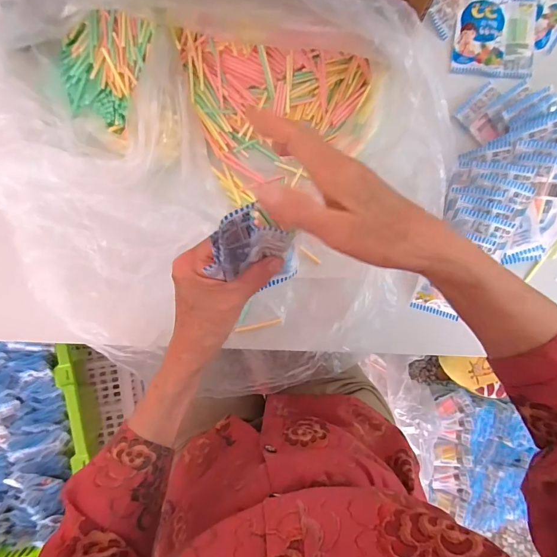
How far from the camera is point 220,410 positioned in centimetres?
54.7

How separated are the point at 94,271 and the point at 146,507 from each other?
0.821 feet

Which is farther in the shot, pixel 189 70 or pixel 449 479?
pixel 449 479

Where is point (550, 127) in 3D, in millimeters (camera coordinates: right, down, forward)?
(319, -173, 457)

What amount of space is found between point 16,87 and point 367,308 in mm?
430

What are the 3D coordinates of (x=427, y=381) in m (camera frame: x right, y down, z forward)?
(0.453, 0.320, 1.114)

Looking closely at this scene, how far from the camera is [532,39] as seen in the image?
51.9 cm

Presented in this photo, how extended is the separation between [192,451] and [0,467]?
1.437 ft

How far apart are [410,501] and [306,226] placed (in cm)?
25.7

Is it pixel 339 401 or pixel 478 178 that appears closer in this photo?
pixel 478 178

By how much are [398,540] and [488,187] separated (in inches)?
15.17

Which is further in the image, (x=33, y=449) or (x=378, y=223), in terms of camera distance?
(x=33, y=449)

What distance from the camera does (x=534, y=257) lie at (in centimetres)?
46.0

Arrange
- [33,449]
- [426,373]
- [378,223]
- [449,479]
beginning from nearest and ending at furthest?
1. [378,223]
2. [33,449]
3. [449,479]
4. [426,373]

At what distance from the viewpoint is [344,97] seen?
1.588 feet

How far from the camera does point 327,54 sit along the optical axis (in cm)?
46.6

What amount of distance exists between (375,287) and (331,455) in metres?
0.190

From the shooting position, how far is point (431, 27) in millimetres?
516

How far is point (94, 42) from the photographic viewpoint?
0.431m

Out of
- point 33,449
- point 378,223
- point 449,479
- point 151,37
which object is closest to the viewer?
point 378,223

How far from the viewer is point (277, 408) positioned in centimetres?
52.8

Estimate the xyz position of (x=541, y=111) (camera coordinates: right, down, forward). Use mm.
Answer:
(316, -197, 470)

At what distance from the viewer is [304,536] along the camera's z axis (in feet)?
0.835
